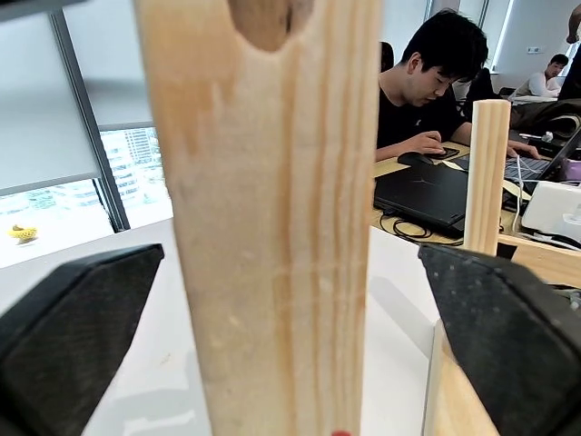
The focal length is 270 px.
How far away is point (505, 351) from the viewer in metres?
0.057

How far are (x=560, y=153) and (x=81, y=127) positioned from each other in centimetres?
160.6

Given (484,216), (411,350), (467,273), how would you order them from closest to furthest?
(467,273) → (484,216) → (411,350)

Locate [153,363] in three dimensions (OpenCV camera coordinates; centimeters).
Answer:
(-13.3, 12.7, 27.1)

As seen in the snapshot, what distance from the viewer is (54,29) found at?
0.966m

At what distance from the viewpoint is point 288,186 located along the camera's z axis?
0.057 m

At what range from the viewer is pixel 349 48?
0.046 metres

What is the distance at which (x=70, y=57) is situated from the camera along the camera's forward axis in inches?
40.52

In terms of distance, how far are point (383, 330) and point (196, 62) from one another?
1.047 ft

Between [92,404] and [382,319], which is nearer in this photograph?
[92,404]

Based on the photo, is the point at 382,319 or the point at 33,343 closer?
the point at 33,343

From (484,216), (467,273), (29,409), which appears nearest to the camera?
(29,409)

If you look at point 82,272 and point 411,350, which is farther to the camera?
point 411,350

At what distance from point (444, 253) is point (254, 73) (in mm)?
70

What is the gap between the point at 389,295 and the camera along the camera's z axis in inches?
14.02

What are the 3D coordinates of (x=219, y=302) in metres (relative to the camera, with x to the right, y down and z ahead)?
(-0.016, 0.016, 0.063)

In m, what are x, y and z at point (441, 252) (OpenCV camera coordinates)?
(0.046, 0.006, 0.083)

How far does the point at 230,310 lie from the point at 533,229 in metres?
0.621

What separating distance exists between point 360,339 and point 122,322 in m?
0.065

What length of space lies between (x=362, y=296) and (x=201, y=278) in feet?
0.140

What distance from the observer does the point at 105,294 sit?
0.066 m

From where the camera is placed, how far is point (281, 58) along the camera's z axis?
0.164 feet

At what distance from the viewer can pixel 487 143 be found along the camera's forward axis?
0.622 feet
